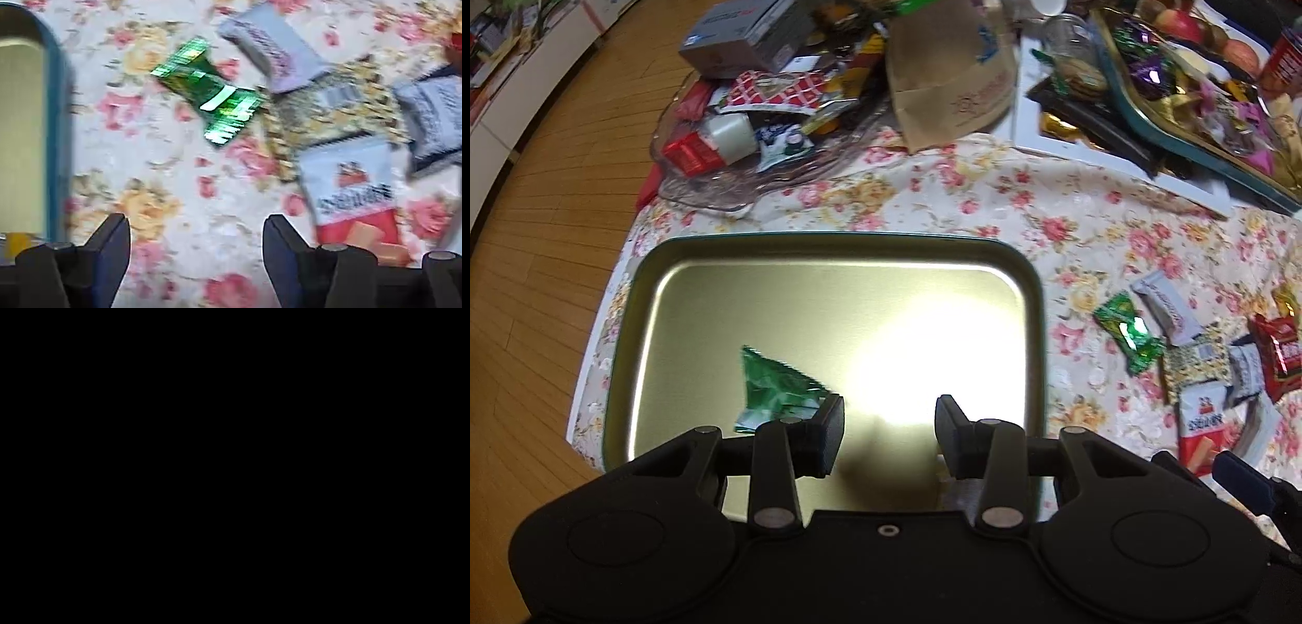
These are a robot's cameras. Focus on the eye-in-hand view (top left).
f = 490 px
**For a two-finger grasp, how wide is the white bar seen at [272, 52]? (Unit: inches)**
1.1 in

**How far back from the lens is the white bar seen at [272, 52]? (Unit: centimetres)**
24.7 cm

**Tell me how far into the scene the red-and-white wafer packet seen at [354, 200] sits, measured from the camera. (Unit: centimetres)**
21.7 cm

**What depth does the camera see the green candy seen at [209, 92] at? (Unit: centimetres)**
24.5 cm

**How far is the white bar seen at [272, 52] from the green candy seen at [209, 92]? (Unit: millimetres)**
38 mm

